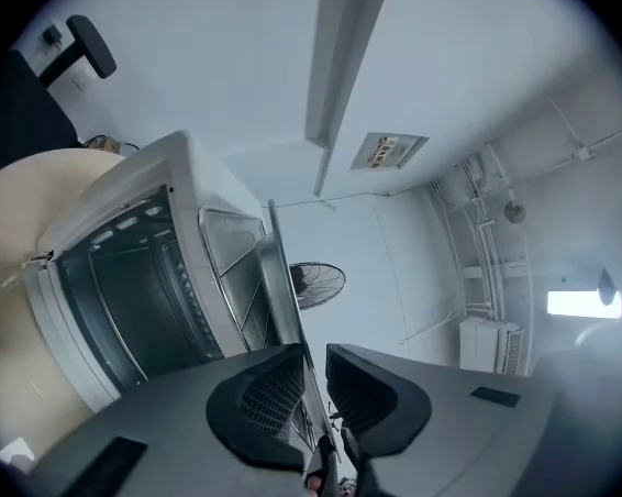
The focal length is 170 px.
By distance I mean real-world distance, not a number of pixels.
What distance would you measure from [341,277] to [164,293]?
117.9 centimetres

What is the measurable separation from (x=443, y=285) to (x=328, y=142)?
2.130 meters

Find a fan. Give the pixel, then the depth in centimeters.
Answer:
(319,285), 130.6 centimeters

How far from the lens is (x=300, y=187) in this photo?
5.050 feet

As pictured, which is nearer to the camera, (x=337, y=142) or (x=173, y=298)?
(x=173, y=298)

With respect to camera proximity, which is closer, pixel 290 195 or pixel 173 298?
pixel 173 298

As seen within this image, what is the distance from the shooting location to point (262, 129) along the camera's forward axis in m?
0.906

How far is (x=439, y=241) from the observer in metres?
1.859

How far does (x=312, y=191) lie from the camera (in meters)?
1.670

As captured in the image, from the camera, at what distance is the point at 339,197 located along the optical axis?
5.943 feet

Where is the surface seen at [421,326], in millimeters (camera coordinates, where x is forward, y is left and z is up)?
(1665, -1352, -938)

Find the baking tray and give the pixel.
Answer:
[286, 271]

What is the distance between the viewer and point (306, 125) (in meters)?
0.971

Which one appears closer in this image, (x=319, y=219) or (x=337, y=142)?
(x=337, y=142)

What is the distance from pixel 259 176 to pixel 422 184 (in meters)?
1.997

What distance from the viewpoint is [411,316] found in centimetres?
167.9

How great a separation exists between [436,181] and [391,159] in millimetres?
1051

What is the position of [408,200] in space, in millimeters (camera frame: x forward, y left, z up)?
(1927, -1252, 636)

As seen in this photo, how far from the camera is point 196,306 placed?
318 millimetres
